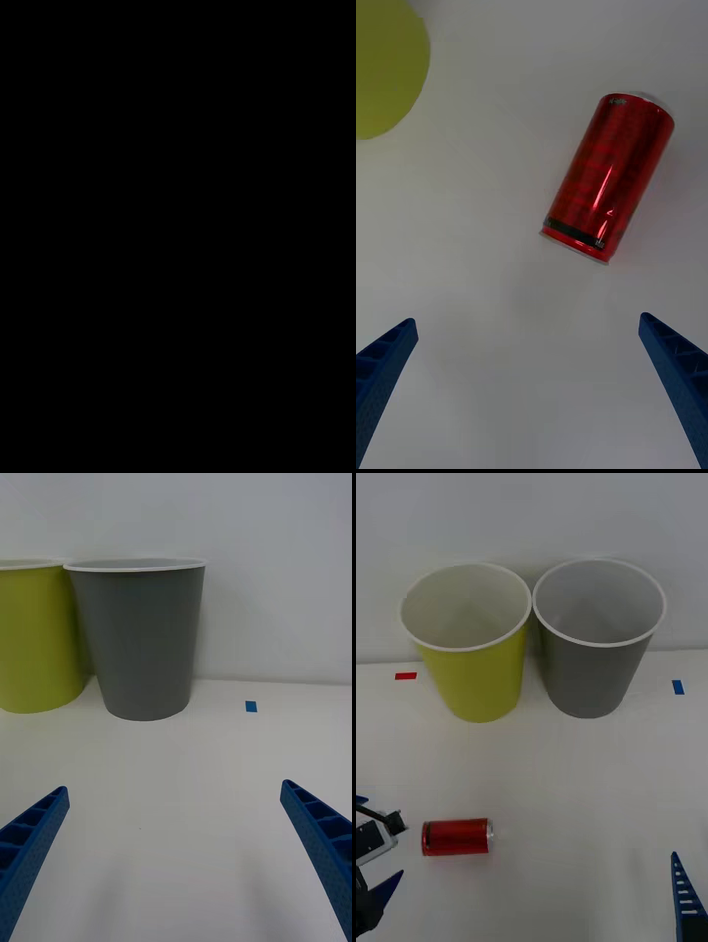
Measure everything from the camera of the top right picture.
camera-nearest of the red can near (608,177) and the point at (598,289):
the red can near (608,177)
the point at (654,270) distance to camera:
20.5 cm
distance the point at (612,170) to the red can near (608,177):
0.5 cm
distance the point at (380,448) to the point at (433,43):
40.8 cm
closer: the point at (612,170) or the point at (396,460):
the point at (612,170)
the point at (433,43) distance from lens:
31.4 cm
